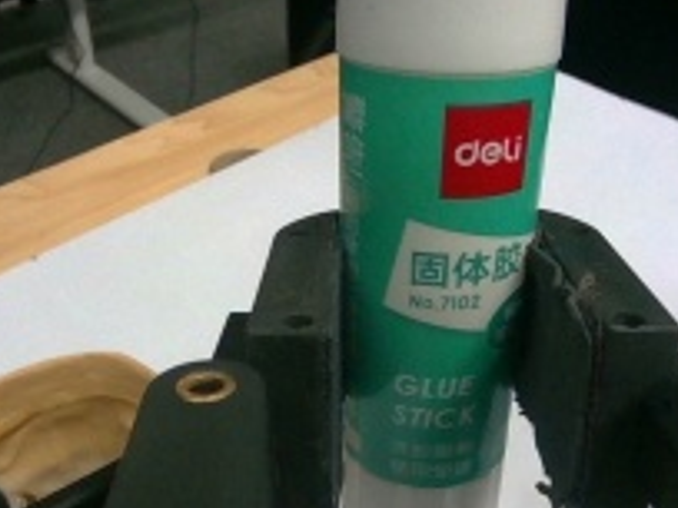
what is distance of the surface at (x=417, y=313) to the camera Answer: Roughly 0.091 metres from the viewpoint.
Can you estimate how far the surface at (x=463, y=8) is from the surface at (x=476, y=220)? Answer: Just about 0.024 metres.
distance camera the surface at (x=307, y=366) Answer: I'd say 0.074 metres.
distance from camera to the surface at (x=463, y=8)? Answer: Looks like 0.077 metres.
